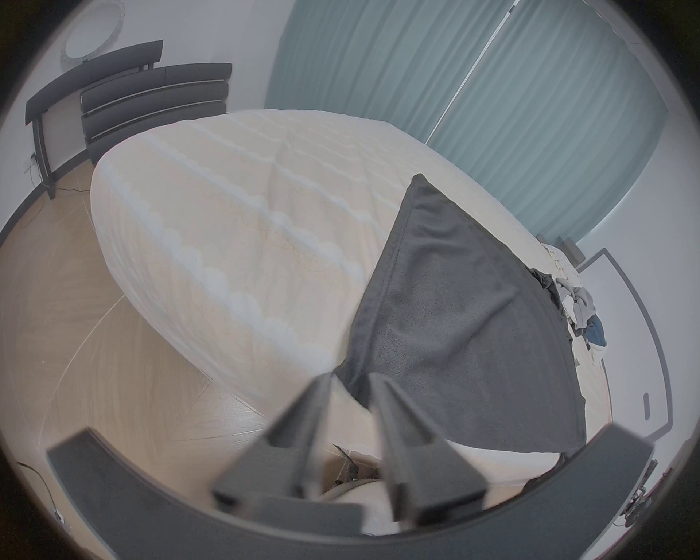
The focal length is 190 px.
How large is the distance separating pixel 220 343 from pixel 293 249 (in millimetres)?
87

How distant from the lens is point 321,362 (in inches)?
4.32

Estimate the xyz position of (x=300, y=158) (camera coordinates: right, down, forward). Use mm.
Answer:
(-70, -179, 242)

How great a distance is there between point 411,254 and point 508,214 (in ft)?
3.96

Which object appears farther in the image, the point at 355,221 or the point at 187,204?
the point at 355,221

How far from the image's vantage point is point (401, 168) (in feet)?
1.30

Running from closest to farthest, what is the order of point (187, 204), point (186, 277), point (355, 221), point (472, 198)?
1. point (186, 277)
2. point (187, 204)
3. point (355, 221)
4. point (472, 198)

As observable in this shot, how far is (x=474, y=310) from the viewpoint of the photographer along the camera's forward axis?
0.594 ft

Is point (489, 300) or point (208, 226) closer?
point (208, 226)

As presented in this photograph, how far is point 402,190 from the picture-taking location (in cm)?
30.5

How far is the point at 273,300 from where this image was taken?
117 mm

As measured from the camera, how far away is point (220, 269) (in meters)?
0.11

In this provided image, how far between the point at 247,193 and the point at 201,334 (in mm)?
132

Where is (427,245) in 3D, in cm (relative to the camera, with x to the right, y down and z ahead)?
(9.6, -4.2, 21.7)

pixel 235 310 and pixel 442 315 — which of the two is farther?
pixel 442 315

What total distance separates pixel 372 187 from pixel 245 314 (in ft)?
0.81

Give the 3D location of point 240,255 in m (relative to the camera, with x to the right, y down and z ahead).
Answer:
(-0.077, -0.018, 0.123)

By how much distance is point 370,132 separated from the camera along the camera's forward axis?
1.837ft

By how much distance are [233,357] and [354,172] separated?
289mm

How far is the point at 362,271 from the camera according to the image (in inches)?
6.30

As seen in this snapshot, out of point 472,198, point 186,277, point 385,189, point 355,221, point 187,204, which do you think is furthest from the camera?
point 472,198

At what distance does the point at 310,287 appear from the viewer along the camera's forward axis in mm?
132

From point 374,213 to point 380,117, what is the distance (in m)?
1.60
